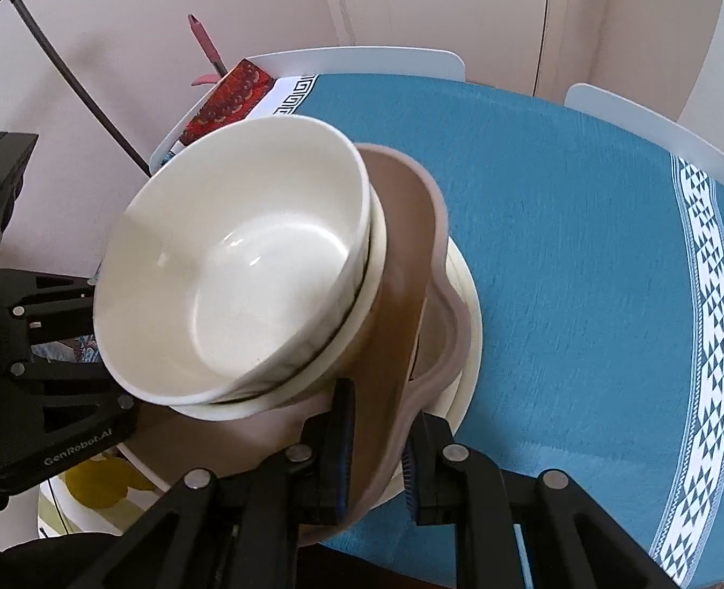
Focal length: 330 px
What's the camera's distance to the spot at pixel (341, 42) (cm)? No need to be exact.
107 cm
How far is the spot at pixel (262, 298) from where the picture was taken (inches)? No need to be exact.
5 in
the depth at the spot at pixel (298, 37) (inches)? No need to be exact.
34 in
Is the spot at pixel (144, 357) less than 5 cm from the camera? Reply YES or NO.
NO
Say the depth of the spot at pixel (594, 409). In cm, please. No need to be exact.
14 cm
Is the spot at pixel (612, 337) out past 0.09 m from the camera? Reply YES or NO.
YES
